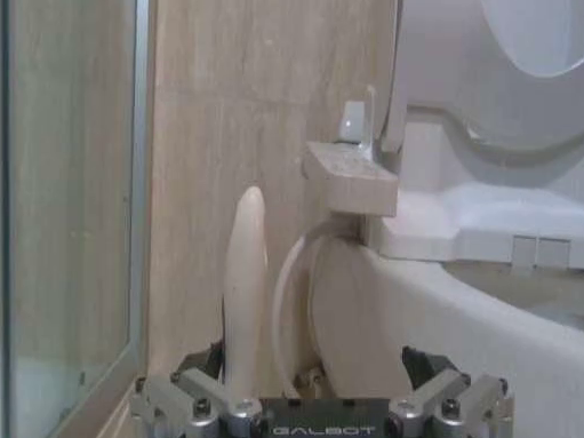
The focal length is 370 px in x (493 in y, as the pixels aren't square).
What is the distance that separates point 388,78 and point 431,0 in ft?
0.267

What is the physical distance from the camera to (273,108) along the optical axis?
0.722 m

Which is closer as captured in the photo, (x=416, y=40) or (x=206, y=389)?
(x=206, y=389)

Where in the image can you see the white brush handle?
(245, 287)

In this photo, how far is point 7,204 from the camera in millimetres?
370

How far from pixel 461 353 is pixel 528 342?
56 mm

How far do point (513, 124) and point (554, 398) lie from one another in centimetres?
33.5

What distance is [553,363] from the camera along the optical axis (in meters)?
0.220

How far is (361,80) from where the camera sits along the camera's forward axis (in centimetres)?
74.3

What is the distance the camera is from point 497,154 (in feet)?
1.604

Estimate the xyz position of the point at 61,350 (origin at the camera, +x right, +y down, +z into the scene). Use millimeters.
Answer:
(-307, 131, 490)

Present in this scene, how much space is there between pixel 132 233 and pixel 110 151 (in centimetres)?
11.2

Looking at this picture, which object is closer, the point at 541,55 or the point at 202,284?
the point at 541,55

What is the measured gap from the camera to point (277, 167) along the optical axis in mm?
715

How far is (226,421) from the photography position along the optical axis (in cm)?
12.3

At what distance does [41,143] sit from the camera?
0.435 m

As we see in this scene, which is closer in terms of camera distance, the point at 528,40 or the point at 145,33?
the point at 528,40

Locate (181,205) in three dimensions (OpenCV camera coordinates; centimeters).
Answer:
(-21.0, -1.8, 70.0)
